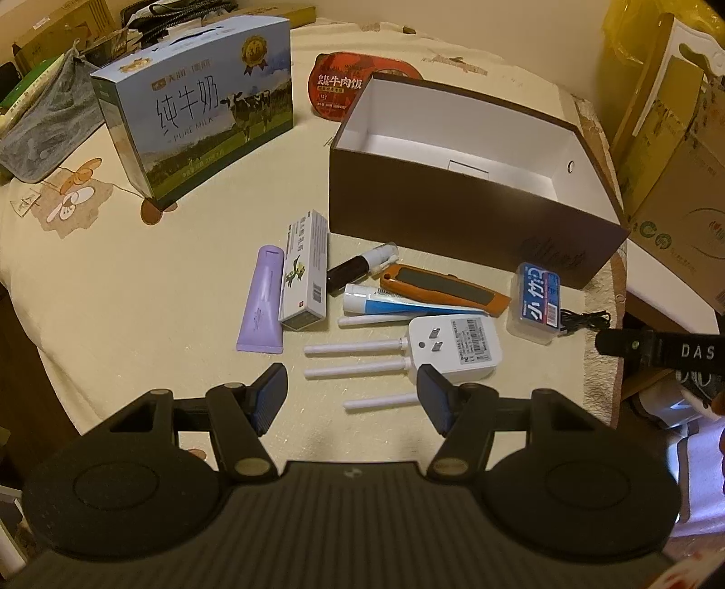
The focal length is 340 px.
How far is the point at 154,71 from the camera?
280mm

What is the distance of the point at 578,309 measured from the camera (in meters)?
0.36

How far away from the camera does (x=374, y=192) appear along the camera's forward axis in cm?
33.7

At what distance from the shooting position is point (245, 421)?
78 millimetres

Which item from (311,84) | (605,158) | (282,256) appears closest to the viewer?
(282,256)

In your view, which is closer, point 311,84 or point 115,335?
point 115,335

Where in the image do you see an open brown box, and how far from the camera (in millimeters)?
(453,218), 341 millimeters

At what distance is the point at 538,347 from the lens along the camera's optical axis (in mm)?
332

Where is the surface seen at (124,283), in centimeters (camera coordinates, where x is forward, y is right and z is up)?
(34.8, -27.9, 0.6)

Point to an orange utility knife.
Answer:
(444, 290)

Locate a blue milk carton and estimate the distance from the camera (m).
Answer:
(199, 104), 0.366 m

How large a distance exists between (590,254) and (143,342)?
513 mm

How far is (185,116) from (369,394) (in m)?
0.40

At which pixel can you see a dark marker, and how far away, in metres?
(358,267), 0.355 metres

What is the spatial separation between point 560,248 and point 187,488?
15.64 inches

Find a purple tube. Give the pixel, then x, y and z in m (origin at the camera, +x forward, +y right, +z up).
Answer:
[263, 304], at (0.327, -0.088, -0.016)

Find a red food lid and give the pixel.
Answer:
[353, 84]

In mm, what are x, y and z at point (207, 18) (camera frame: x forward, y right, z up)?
(944, -582, 1086)

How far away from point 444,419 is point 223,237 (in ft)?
1.19

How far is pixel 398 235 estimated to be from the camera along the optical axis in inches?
15.03

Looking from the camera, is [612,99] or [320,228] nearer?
[320,228]

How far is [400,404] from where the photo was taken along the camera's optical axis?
295 millimetres

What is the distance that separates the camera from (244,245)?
1.272 feet
